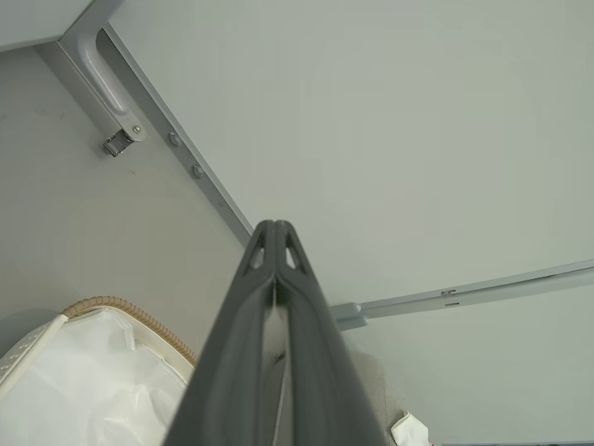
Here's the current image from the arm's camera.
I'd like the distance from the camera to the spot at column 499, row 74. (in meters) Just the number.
0.51
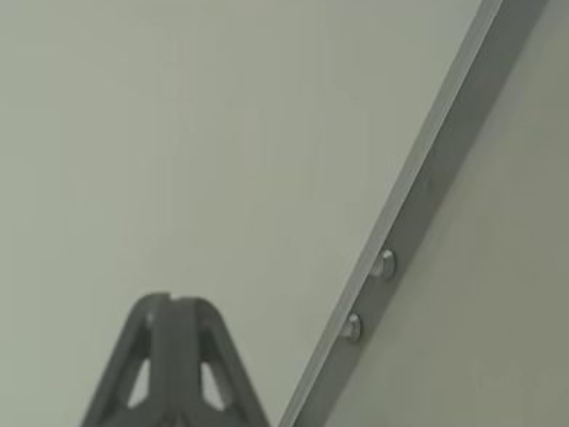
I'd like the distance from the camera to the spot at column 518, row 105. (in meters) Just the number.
0.75
